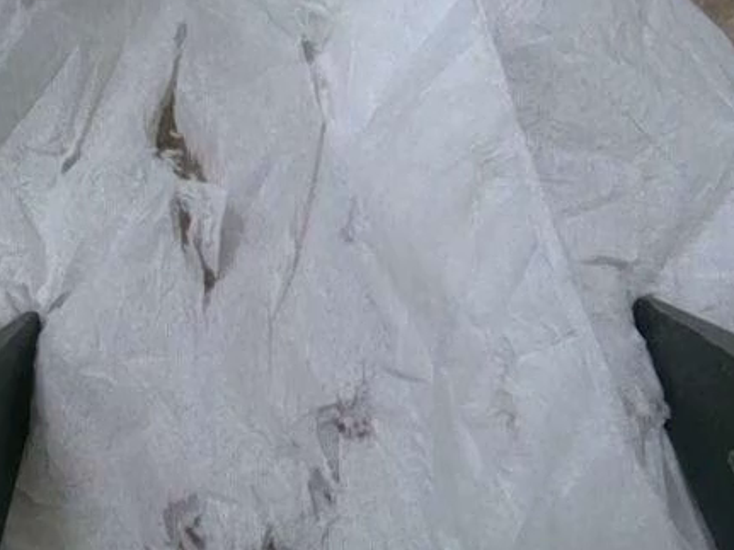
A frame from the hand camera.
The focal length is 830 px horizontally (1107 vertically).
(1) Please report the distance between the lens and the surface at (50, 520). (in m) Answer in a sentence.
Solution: The z-distance from the camera to the surface at (50, 520) is 0.11 metres.
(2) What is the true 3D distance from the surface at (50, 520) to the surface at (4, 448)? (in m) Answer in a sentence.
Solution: Measured point to point, the surface at (50, 520) and the surface at (4, 448) are 0.01 metres apart.
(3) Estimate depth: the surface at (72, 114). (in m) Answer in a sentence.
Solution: The surface at (72, 114) lies at roughly 0.13 metres from the camera.
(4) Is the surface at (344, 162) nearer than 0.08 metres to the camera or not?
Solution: Nope
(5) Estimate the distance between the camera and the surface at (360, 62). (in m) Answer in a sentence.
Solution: The camera is separated from the surface at (360, 62) by 0.13 metres.
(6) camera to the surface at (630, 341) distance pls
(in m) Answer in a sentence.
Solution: Relative to the camera, the surface at (630, 341) sits at a depth of 0.12 metres.
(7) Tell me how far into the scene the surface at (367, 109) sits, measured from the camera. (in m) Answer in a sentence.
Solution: The surface at (367, 109) lies at roughly 0.12 metres from the camera.
